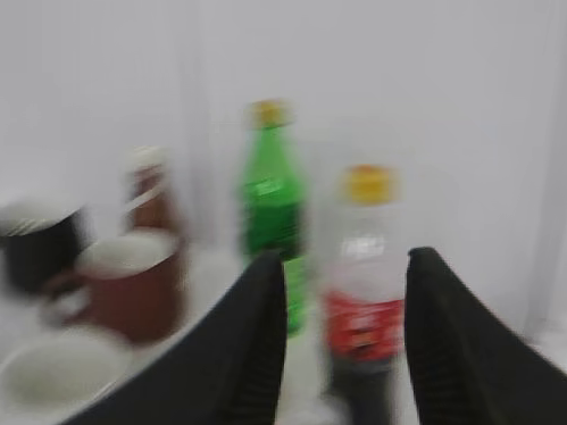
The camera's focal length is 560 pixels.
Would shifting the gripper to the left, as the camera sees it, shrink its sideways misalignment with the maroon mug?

yes

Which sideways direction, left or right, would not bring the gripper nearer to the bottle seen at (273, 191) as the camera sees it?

right

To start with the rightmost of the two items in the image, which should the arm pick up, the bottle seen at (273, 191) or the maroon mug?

the bottle

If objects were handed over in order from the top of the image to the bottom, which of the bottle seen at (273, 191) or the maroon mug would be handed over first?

the bottle

